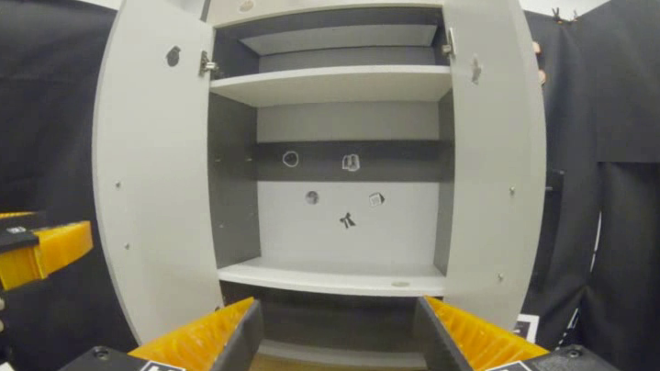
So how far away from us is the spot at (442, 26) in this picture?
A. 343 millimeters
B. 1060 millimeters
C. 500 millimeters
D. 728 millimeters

C. 500 millimeters

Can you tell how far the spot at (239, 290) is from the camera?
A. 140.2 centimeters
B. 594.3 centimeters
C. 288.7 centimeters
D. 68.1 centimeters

D. 68.1 centimeters

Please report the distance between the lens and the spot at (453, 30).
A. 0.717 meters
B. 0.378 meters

B. 0.378 meters

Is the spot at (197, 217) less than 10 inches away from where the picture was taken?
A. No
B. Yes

A. No

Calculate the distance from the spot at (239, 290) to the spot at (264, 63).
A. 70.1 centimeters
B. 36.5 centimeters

A. 70.1 centimeters

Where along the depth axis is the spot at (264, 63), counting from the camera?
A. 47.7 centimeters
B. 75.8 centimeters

B. 75.8 centimeters

